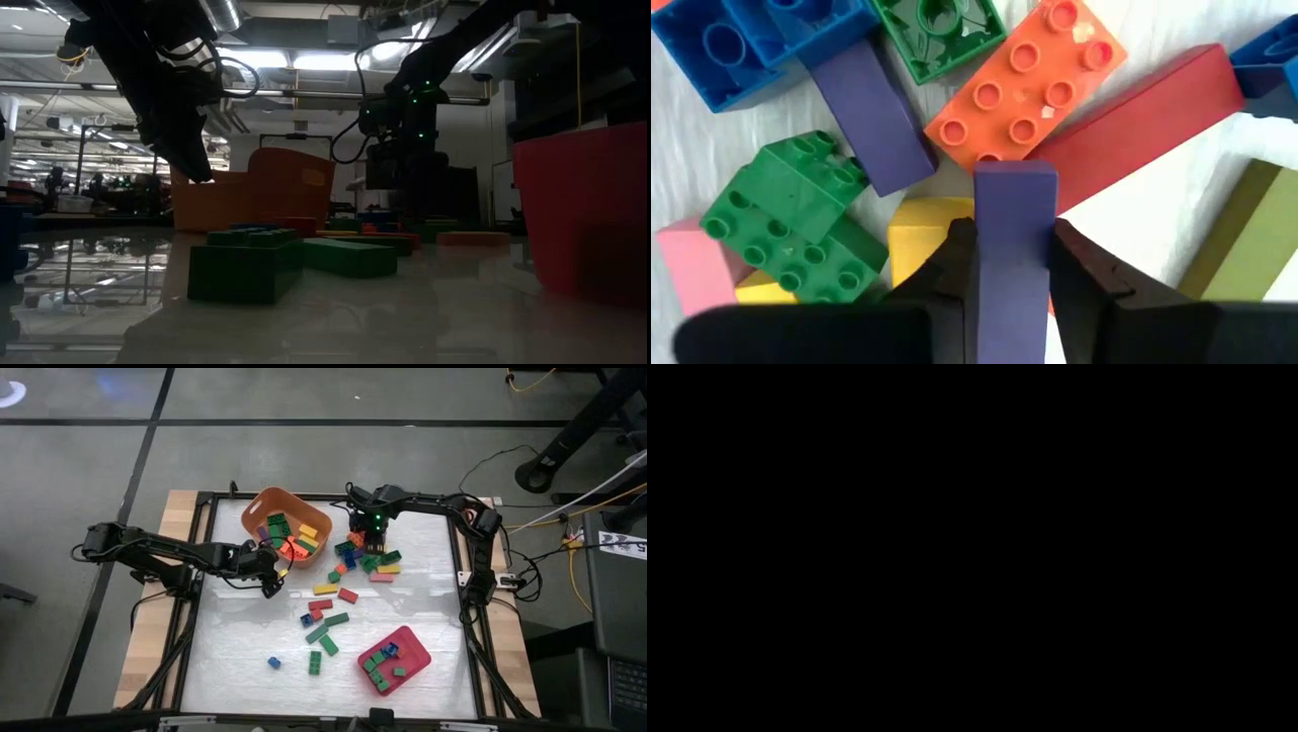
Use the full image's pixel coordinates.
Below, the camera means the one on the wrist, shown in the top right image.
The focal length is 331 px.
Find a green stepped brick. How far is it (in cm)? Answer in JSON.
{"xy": [794, 206], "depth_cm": 10.4}
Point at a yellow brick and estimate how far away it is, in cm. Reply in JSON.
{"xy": [919, 231], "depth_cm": 10.7}
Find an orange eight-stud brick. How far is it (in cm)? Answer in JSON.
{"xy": [1028, 87], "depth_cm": 10.3}
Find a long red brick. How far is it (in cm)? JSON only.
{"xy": [1136, 113], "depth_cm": 10.9}
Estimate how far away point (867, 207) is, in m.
0.137
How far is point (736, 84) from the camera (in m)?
0.114
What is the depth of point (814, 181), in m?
0.104
